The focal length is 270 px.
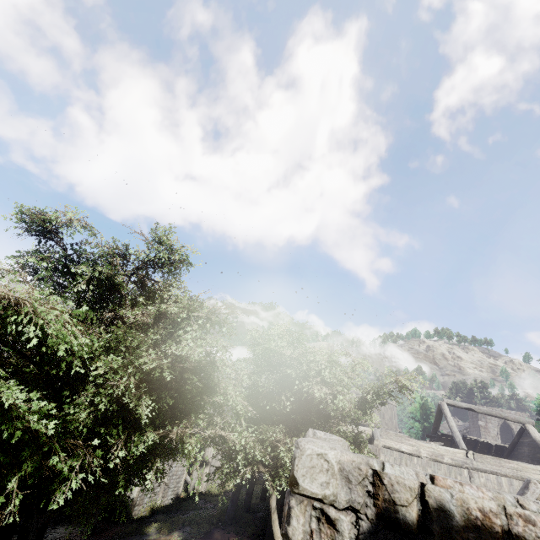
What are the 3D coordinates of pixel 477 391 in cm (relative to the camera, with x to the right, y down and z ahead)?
(5055, 2963, 6562)

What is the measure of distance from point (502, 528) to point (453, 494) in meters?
0.35

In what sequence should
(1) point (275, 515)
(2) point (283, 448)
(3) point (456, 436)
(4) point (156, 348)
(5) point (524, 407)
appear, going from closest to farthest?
(4) point (156, 348) → (2) point (283, 448) → (1) point (275, 515) → (3) point (456, 436) → (5) point (524, 407)

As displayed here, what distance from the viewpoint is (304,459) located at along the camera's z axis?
271cm

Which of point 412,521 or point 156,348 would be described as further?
point 156,348

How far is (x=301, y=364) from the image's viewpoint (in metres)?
10.5

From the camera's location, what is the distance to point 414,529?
228cm

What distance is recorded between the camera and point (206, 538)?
1292 centimetres

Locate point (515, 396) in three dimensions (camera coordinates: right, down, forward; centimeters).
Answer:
(6809, 3516, 7475)

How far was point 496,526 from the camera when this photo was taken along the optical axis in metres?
2.16

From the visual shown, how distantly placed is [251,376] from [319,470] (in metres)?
8.74

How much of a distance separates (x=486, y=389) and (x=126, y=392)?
87.2 m

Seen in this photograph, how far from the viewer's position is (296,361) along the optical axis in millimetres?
9953

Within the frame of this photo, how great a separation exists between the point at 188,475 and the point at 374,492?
29.2 metres

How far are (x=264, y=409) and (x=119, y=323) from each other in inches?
346

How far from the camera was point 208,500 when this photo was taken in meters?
19.3

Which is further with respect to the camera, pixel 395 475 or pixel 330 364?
pixel 330 364

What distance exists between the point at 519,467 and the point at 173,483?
21.3 m

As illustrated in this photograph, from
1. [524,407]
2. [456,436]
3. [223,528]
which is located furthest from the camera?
[524,407]

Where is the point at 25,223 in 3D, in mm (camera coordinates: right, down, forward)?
(-4884, -936, 5398)

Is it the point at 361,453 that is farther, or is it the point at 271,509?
the point at 361,453

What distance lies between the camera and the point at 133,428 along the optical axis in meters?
5.12

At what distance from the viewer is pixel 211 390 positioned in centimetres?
632
